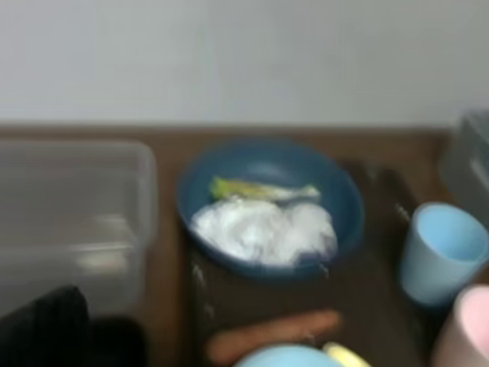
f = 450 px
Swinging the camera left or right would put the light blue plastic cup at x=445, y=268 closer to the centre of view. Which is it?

Right

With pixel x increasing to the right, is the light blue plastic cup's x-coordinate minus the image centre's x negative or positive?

Positive

